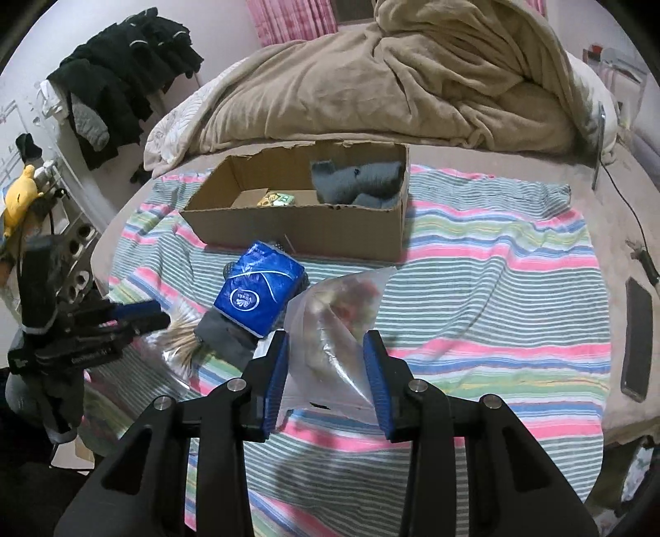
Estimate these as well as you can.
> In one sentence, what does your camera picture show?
It shows black gripper jaws with blue inner edges over a bed where a cardboard box and several small items rest on a striped cloth.
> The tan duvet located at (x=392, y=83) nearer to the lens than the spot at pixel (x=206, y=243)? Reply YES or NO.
NO
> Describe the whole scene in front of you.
My gripper is over a bed covered with a striped cloth, with an open cardboard box holding dark fabric items and a small green and yellow packet. In front of the box are a blue packet, a clear plastic bag and some other small items. A rumpled tan duvet lies behind, dark clothes hang at the left, and another gripper reaches in from the left edge.
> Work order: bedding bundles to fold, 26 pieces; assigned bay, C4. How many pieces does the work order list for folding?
The work order lists 26 pieces.
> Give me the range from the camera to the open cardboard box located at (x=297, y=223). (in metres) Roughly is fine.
0.23
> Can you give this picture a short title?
Gripper Above Items on a Bed
